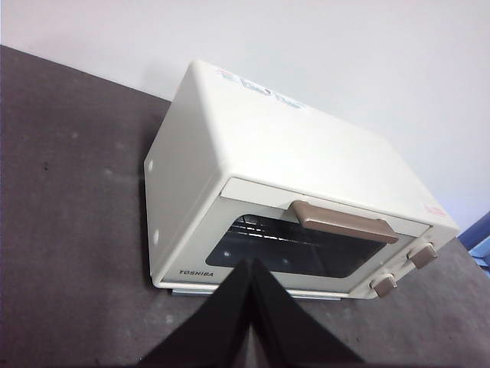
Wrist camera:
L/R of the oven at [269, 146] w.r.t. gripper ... Right.
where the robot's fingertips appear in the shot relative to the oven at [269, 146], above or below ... Below.
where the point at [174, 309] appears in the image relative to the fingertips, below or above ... Below.
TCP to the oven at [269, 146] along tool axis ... 9.3 in.
